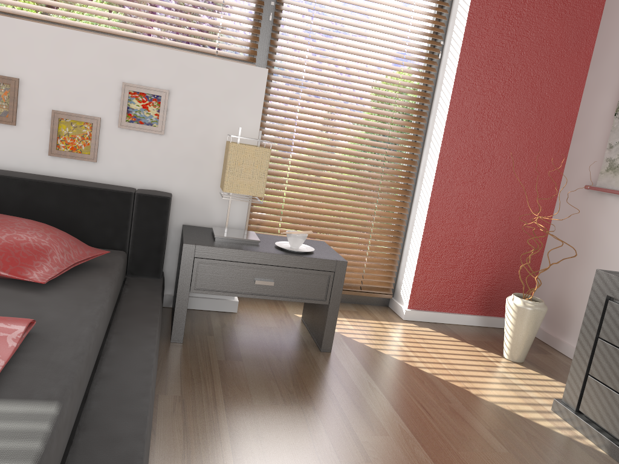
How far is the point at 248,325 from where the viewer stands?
255cm

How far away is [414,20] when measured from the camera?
2.97 meters

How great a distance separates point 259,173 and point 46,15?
1.29 meters

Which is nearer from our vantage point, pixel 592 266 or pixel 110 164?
pixel 110 164

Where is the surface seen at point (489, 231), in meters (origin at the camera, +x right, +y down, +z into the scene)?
(1.03, -0.01, 3.07)

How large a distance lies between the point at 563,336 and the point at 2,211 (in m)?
2.84

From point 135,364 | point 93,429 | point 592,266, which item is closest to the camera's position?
point 93,429

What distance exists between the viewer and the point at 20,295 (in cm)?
162

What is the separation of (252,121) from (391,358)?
128 centimetres

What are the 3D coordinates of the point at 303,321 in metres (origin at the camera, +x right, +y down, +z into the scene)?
(-0.03, 0.46, 2.72)

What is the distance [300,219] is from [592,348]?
1.57 meters

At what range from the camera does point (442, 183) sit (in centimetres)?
295

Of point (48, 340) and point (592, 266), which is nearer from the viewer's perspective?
point (48, 340)

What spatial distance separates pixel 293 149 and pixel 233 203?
52cm

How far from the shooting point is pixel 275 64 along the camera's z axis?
2.79m

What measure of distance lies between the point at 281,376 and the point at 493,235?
1.64m

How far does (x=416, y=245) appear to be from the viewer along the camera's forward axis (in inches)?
120

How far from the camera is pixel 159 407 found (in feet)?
5.61

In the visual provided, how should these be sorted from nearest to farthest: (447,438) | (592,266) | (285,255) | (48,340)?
(48,340) → (447,438) → (285,255) → (592,266)

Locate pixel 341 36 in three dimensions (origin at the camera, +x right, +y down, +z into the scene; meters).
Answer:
(0.17, -1.03, 2.83)

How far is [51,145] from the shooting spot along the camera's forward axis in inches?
92.8

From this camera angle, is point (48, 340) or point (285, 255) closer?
point (48, 340)

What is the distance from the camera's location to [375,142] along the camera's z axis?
3.01 m
